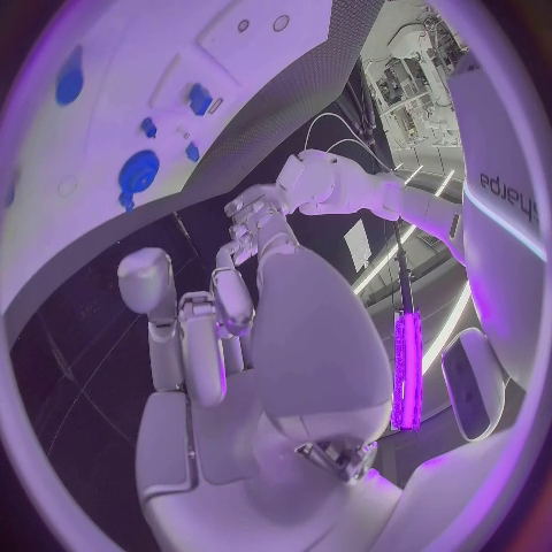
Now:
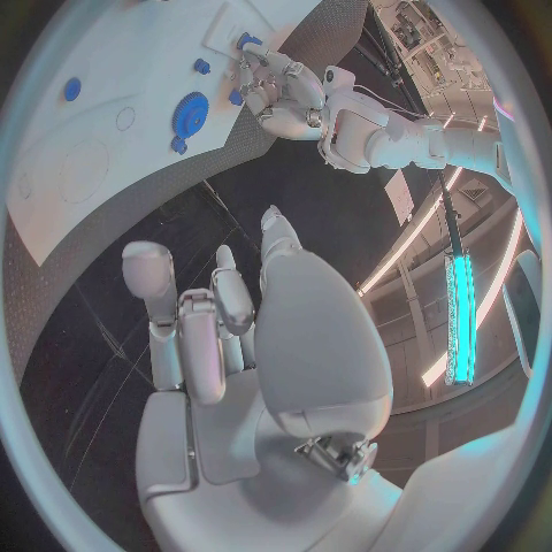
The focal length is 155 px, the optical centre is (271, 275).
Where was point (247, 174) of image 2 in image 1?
[211, 204]
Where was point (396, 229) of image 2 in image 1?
[352, 274]
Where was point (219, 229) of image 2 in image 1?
[176, 257]
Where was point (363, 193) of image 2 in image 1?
[323, 240]
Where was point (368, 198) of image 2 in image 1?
[327, 245]
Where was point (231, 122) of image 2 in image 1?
[189, 170]
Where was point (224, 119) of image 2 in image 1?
[180, 168]
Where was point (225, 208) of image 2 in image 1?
[185, 236]
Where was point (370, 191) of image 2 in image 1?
[329, 239]
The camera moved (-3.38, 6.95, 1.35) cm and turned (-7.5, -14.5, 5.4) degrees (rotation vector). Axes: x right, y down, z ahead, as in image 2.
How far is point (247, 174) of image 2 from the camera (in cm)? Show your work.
Match in image 1: (211, 204)
Lens distortion: too large to triangulate
Depth by eye: about 92.3 cm
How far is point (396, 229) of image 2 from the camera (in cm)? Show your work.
Match in image 1: (352, 274)
Lens distortion: too large to triangulate
Depth by eye: about 96.0 cm
